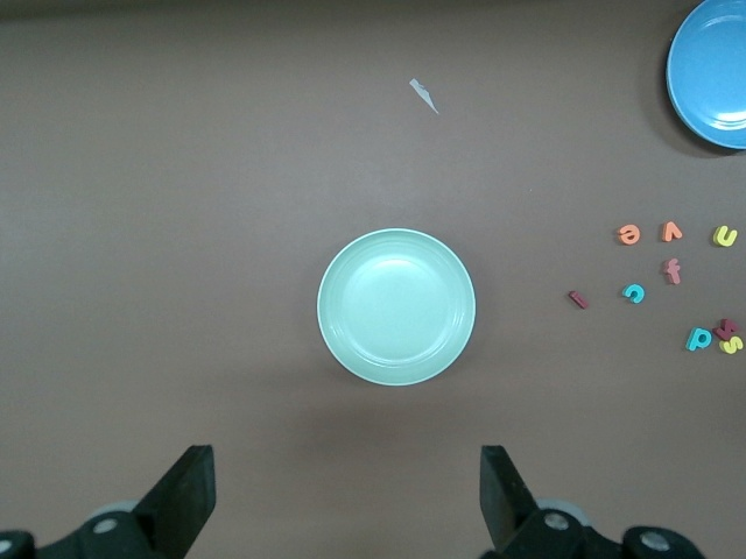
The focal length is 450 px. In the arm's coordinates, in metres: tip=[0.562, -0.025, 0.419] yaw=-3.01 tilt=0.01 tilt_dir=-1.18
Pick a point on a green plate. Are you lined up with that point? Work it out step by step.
Green plate: pixel (398, 309)
Where the gripper would land: (369, 306)
Gap right in the image ≈ 0.036 m
Gap up in the image ≈ -0.004 m
Image right, in the arm's axes = (cos(yaw), sin(yaw)) = (cos(-3.01), sin(-3.01)) = (-0.991, -0.131)
Image up, in the arm's axes = (-sin(yaw), cos(yaw)) = (0.131, -0.991)
Move = gap right · image right + gap up · image up = 0.036 · (-0.991, -0.131) + (-0.004) · (0.131, -0.991) = (-0.036, -0.001) m
New position = tip + move = (0.562, -0.025) + (-0.036, -0.001) = (0.526, -0.026) m
Distance to move = √((-0.036)² + (-0.001)²) = 0.036 m
Lined up (within 0.02 m)? 0.036 ≥ 0.02, so no
